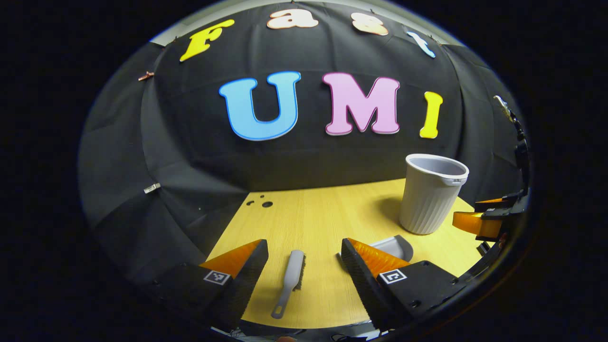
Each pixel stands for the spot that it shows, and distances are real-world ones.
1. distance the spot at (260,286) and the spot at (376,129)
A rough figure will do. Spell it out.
seventy-two centimetres
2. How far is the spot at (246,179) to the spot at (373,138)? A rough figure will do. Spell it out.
fifty-seven centimetres
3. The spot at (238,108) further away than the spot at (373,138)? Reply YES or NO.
NO
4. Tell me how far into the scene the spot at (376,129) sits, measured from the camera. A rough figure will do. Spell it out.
fifty-three centimetres
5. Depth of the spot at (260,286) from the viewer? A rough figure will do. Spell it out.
twenty-nine centimetres
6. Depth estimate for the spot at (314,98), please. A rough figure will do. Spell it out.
forty-eight centimetres
